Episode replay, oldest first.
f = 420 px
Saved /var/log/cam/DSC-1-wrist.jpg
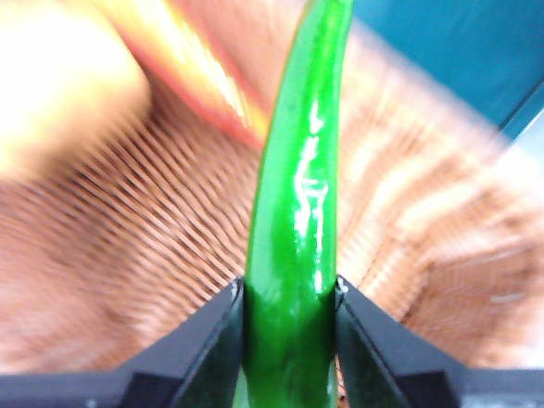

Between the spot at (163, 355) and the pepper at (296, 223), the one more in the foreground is the spot at (163, 355).
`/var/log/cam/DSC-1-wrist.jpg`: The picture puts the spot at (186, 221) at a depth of 0.25 meters.
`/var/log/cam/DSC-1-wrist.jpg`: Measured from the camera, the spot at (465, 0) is 0.26 meters away.
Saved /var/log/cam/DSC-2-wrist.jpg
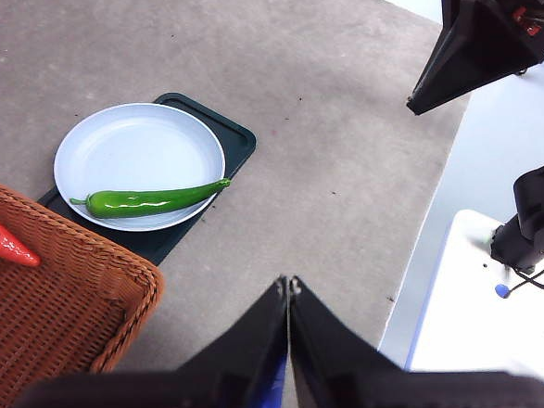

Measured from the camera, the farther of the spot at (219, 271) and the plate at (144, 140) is the plate at (144, 140).
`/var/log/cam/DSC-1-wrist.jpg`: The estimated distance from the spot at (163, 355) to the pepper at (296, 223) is 0.04 meters.
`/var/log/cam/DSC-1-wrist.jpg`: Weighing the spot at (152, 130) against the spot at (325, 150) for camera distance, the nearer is the spot at (325, 150).
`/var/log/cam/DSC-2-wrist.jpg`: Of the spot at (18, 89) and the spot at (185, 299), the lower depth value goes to the spot at (185, 299).
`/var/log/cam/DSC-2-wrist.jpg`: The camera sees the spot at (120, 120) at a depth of 0.59 meters.
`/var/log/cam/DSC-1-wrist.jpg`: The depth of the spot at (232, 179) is 0.25 meters.
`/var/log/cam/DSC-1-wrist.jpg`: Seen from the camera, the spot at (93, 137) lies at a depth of 0.22 meters.
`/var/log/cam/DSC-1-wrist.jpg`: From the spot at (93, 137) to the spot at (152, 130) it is 0.04 meters.
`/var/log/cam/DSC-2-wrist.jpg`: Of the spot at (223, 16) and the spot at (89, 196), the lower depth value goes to the spot at (89, 196).
